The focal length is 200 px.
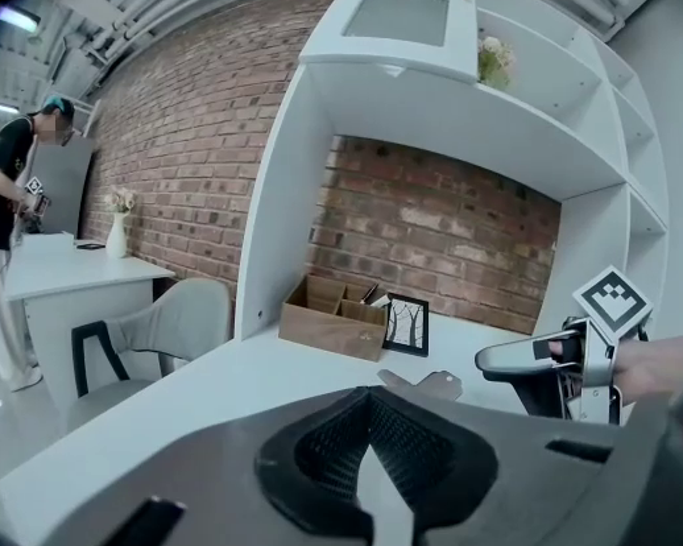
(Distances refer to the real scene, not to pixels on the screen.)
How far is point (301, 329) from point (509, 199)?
690mm

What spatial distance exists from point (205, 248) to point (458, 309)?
0.906 meters

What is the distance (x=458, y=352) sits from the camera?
433 mm

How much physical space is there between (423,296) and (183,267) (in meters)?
0.913

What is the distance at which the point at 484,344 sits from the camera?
43.9 centimetres

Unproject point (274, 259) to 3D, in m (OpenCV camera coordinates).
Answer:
(-0.130, -0.028, 0.384)

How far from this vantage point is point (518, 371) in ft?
0.470

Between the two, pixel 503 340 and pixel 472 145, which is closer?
pixel 472 145

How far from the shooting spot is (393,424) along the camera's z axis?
0.075 m

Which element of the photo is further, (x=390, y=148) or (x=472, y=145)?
(x=390, y=148)

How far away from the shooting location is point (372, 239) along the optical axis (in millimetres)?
571

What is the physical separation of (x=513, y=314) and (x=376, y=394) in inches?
26.37

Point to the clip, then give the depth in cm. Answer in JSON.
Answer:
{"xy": [421, 381], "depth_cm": 25.0}

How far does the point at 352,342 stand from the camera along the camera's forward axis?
0.342 metres

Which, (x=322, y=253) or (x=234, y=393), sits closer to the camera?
(x=234, y=393)

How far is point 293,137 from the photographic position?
0.326 metres

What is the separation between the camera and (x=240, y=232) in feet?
2.152

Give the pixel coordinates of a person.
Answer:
[15, 193]

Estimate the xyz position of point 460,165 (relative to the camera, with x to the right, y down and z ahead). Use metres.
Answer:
(0.349, -0.333, 0.503)
